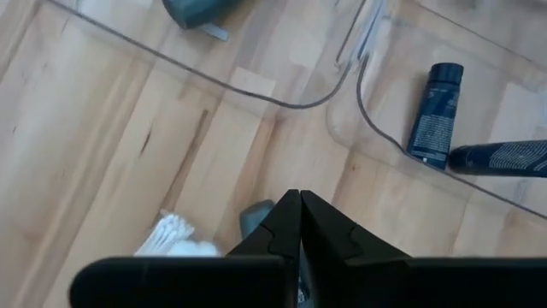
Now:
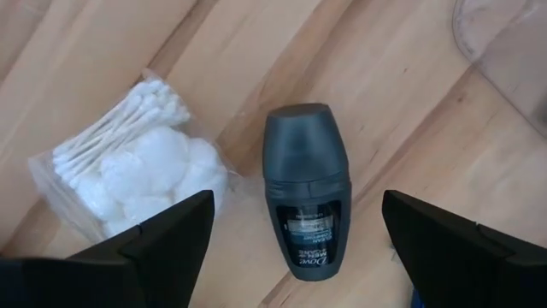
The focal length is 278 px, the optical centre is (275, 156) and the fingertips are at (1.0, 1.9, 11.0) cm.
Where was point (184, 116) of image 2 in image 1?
[191, 230]
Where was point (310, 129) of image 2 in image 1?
[265, 217]
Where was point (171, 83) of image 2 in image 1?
[178, 211]
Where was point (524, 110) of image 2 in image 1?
[392, 164]
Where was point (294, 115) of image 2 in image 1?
[255, 211]
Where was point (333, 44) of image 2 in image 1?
[268, 161]
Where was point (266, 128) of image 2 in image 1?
[240, 223]
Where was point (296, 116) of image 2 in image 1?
[256, 212]
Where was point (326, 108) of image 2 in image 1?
[271, 202]
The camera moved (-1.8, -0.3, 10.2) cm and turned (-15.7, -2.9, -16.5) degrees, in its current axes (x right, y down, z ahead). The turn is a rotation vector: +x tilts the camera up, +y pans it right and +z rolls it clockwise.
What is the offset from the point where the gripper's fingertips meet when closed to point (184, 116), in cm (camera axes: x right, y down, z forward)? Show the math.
Same point in image 1: (191, 230)
Lens distortion: small, but the point shifts too little to triangulate reliably
Estimated depth ~ 14.8 cm
Right of the camera = (x - centre x) * depth / focal length = (184 - 275) * 14.8 / 278 = -4.8 cm
Down from the camera = (y - centre y) * depth / focal length = (116 - 156) * 14.8 / 278 = -2.1 cm
Offset = (right, down, depth) - fingertips = (-4.8, -2.1, 14.8) - (1.0, 1.9, 11.0) = (-5.8, -4.0, 3.8) cm
Between the fingers? no
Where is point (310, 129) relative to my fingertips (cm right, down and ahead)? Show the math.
Same point in image 1: (265, 217)
Lens distortion: small
Corrected for the turn = (265, 217) rotated by (15.7, 2.9, 16.5) degrees = (273, 138)
Parallax in x = 273 - 310 = -37 px
Pixels from centre = 273 - 275 = -2 px
Depth = (focal length * move right - pixels from centre * move ahead) / parallax = (278 * (-1.8) - (-2) * 10.2) / (-37) = (-500.4 - (-20.4)) / (-37) = -480 / (-37) = 13.0 cm
Right of the camera = (x - centre x) * depth / focal length = (310 - 275) * 13.0 / 278 = 1.6 cm
Down from the camera = (y - centre y) * depth / focal length = (129 - 156) * 13.0 / 278 = -1.3 cm
Offset = (right, down, depth) - fingertips = (1.6, -1.3, 13.0) - (1.0, 1.9, 11.0) = (0.6, -3.2, 2.0) cm
Between the fingers? no
